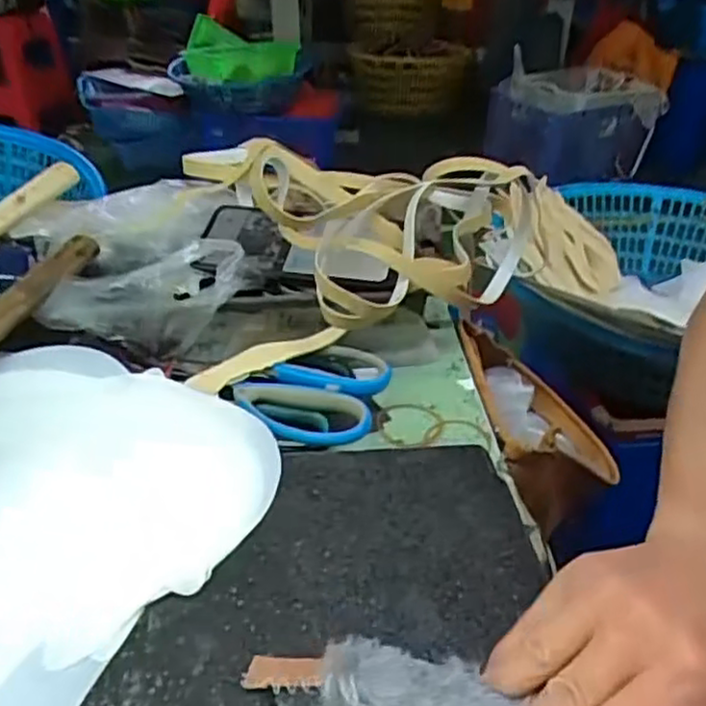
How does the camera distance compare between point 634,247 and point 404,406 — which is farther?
point 634,247

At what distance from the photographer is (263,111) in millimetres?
2397

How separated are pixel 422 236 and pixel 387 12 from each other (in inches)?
94.24

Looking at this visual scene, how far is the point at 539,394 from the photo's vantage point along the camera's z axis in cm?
60.2

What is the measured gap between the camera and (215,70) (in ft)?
7.30

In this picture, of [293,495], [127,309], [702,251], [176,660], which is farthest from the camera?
[702,251]

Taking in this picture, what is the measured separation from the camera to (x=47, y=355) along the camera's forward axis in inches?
17.68

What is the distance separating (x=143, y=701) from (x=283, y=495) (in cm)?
12.4

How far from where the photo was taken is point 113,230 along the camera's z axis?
54.3cm

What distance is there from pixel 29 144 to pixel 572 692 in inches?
43.75

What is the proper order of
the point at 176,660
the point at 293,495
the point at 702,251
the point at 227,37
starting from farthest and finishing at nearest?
1. the point at 227,37
2. the point at 702,251
3. the point at 293,495
4. the point at 176,660

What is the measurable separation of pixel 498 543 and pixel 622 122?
250.5 cm

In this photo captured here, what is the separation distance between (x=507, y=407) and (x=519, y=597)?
271 millimetres

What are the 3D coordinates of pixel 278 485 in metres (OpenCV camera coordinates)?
(-0.040, 0.072, 0.382)

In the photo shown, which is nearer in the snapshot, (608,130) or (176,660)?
(176,660)

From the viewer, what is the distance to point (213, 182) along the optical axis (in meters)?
0.57

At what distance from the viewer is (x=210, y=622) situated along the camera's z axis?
321mm

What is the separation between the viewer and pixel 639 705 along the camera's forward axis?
0.25 m

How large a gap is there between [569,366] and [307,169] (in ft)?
1.77

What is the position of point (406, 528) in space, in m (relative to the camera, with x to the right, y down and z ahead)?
(0.028, 0.092, 0.370)

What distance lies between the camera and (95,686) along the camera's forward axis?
29.2cm

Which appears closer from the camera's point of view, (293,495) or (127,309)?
(293,495)

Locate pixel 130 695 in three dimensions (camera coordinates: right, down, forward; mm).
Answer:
(-92, 141, 291)
